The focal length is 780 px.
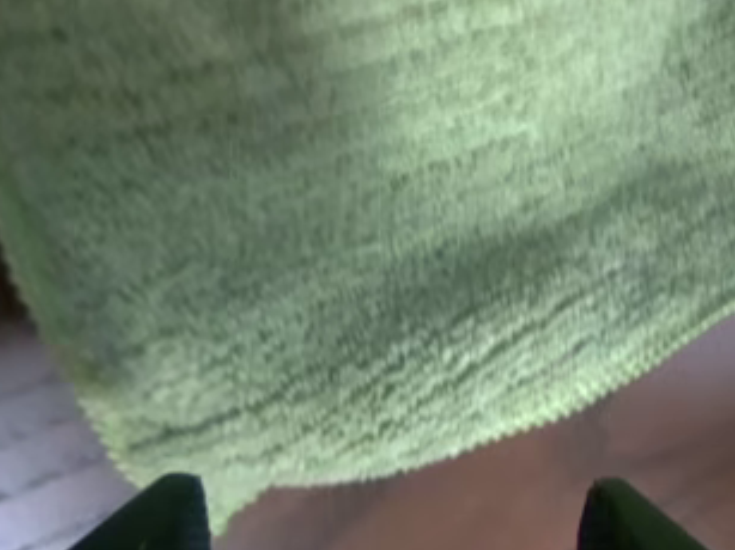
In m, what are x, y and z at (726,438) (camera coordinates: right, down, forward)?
(0.113, 0.051, 0.243)

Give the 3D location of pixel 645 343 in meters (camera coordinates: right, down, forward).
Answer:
(0.062, 0.015, 0.174)

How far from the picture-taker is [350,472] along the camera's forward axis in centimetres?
13.6

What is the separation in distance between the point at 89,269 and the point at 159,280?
10 mm

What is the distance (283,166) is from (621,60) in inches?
3.26

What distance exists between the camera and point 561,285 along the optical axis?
0.515ft

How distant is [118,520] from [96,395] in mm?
36

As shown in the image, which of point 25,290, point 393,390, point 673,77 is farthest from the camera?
point 673,77

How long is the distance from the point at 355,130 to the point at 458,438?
60mm

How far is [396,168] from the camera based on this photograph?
0.449ft

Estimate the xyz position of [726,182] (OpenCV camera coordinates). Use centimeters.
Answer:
(8.9, -2.3, 19.0)

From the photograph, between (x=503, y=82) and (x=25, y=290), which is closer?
(x=25, y=290)

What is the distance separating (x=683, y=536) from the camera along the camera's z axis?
3.04 inches

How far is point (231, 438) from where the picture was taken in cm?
12.3

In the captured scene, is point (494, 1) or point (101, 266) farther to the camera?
point (494, 1)

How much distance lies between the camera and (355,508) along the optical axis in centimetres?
15.9

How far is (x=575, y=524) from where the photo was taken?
20.6 cm

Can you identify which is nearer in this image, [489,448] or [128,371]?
[128,371]

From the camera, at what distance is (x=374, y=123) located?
13.3cm

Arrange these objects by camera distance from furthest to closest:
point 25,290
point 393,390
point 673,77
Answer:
point 673,77
point 393,390
point 25,290

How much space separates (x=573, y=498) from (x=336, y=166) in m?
0.120

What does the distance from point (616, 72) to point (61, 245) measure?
117 mm

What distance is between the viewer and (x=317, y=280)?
131 millimetres
